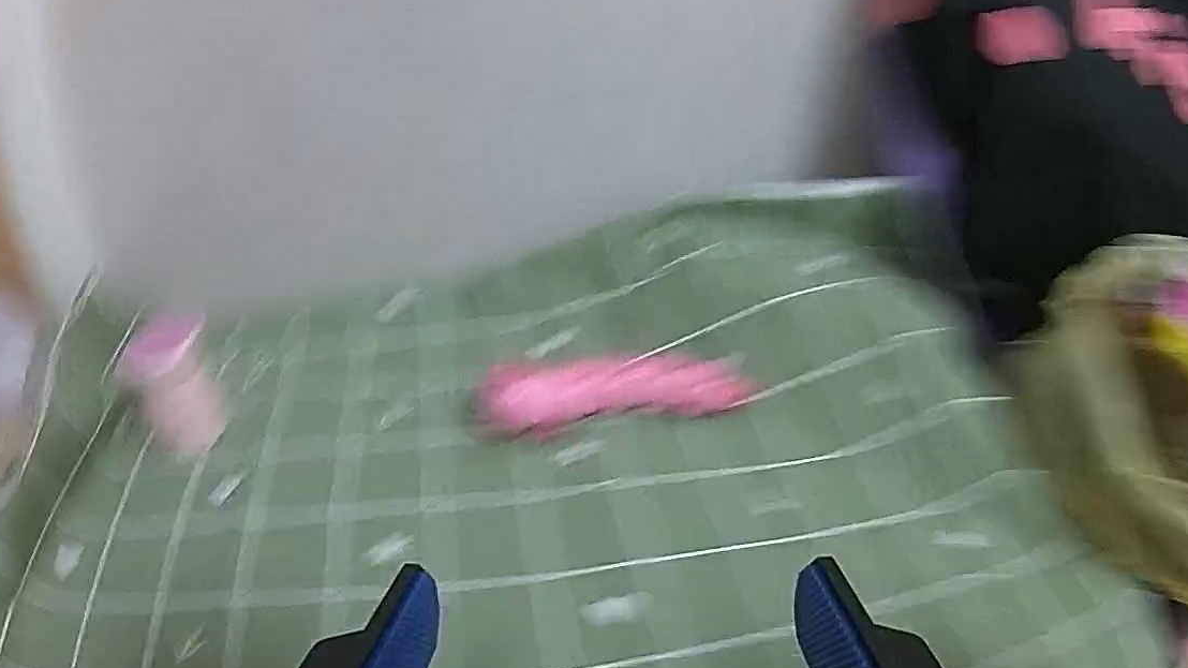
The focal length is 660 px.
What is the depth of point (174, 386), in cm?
31.5
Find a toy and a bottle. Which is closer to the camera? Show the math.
Toy: at (610, 390), depth ≈ 36.6 cm
Bottle: at (176, 385), depth ≈ 31.5 cm
Depths: 31.5 < 36.6
Closer to the camera: bottle
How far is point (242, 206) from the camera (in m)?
0.364
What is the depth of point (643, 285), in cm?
40.8
